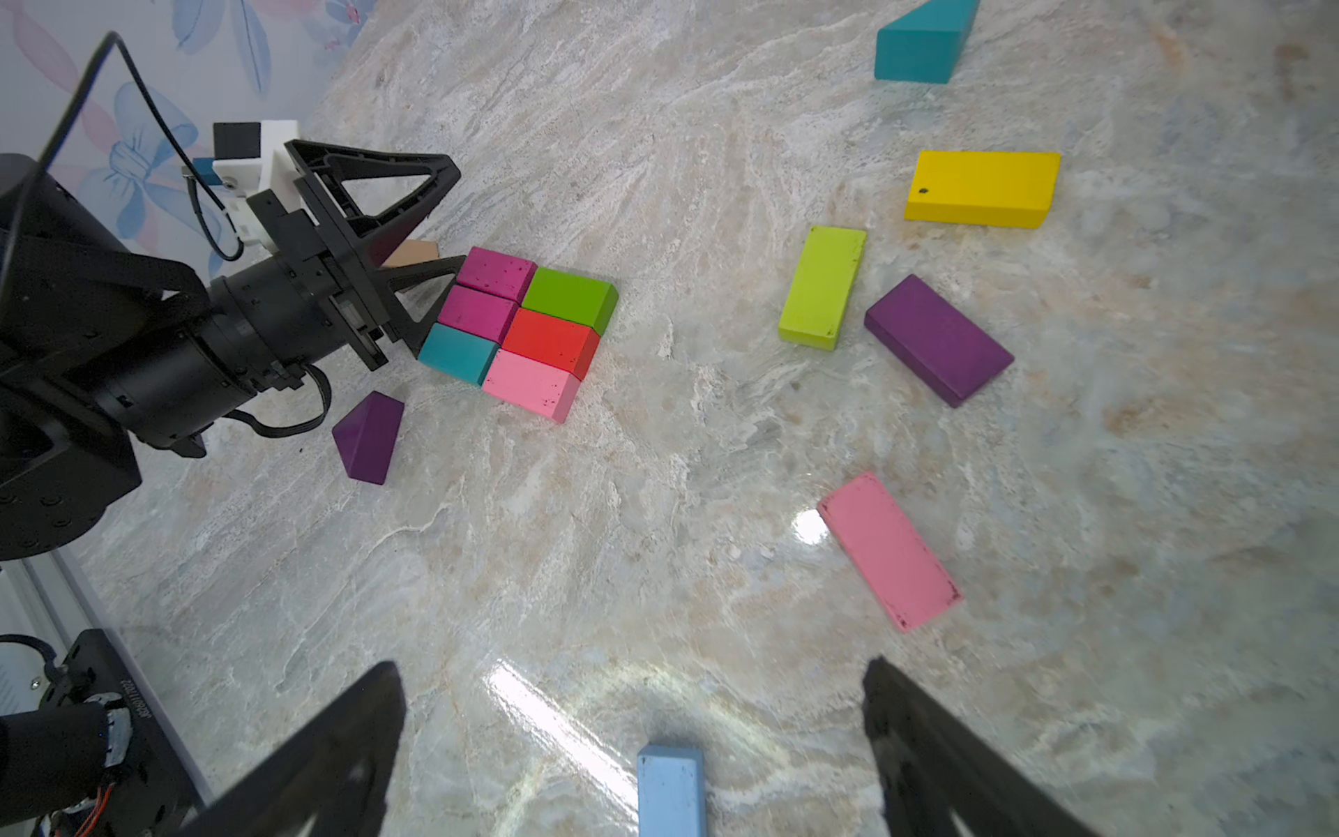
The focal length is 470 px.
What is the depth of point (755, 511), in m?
0.244
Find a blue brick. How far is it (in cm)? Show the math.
Location: (669, 789)
Endpoints: (637, 790), (704, 790)
Span in pixels = 704 - 637 = 67 px
Actual span ≈ 3.0 cm
Depth = focal length * actual span / span in pixels = 470 * 3.0 / 67 = 21.0 cm
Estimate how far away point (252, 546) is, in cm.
36.1
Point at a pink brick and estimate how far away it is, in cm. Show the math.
Location: (890, 549)
Endpoints: (859, 572), (917, 532)
Span in pixels = sqrt((917 - 859)^2 + (572 - 532)^2) = 70 px
Actual span ≈ 3.0 cm
Depth = focal length * actual span / span in pixels = 470 * 3.0 / 70 = 20.1 cm
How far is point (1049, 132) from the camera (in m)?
0.246
